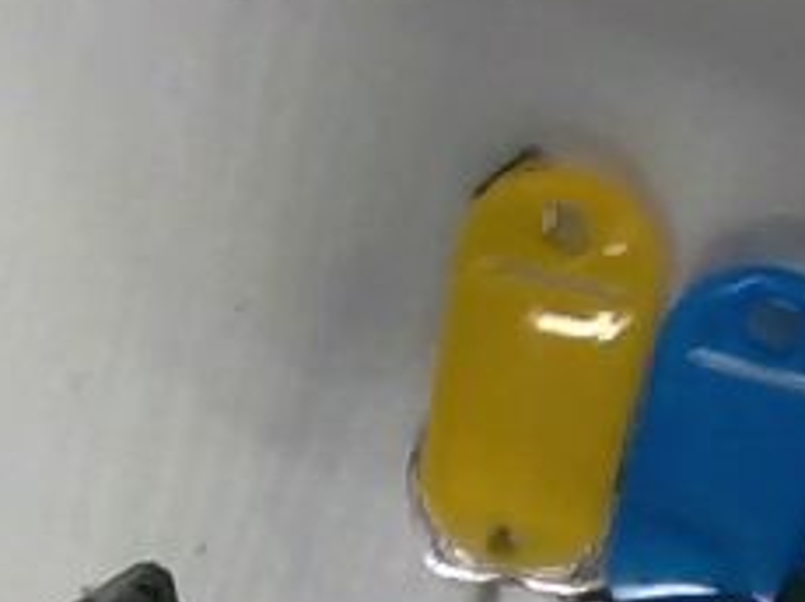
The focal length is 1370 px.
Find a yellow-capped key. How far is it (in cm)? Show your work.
Location: (561, 250)
Edge pixels: (443, 355), (640, 390)
Apparent size = √((640 − 443)² + (390 − 355)²) = 200 px
Actual size ≈ 2.1 cm
Depth = focal length × actual size ÷ apparent size = 1370 × 2.1 ÷ 200 = 14.4 cm
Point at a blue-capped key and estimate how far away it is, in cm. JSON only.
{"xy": [761, 372], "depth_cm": 13.6}
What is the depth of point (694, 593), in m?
0.149
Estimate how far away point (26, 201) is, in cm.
16.4
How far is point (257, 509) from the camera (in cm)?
17.4
